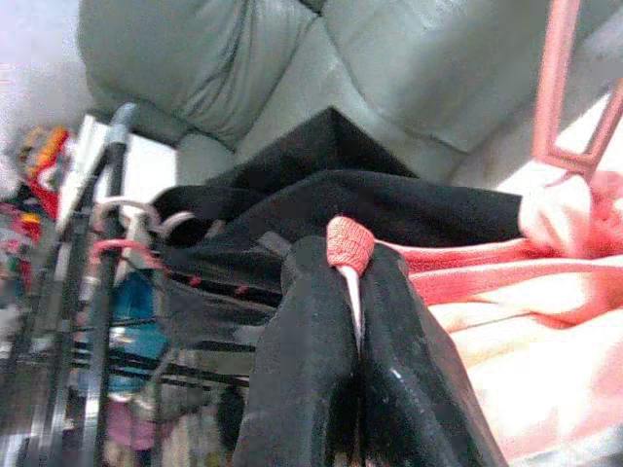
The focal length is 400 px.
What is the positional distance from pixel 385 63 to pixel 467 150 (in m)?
0.314

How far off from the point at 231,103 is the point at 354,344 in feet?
3.764

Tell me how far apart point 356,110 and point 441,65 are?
0.168 m

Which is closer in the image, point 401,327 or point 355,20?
point 401,327

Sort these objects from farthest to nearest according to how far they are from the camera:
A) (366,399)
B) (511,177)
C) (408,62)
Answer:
(511,177), (408,62), (366,399)

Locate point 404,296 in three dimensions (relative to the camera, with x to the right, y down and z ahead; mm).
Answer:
(16, 11, 68)

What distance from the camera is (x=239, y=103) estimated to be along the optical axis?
111.6 centimetres

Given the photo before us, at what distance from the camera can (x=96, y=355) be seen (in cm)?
35.0

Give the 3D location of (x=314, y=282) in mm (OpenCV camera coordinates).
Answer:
(0, 9, 71)

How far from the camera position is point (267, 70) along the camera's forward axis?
1073mm

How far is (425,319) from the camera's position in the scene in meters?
0.065

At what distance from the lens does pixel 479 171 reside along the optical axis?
964 mm

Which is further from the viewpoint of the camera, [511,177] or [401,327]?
[511,177]

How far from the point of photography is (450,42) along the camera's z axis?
66.2 cm

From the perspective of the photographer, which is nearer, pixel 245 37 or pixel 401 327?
pixel 401 327

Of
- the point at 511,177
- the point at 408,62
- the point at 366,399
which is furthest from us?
the point at 511,177

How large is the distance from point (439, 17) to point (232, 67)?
0.612 meters

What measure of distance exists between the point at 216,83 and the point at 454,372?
1158 mm

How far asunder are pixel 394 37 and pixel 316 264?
73.9 centimetres

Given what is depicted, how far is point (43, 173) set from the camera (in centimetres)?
135.7

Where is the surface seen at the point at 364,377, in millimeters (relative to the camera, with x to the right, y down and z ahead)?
(8, 23, 61)

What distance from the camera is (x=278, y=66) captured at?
42.06 inches

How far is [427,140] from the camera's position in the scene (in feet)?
2.681
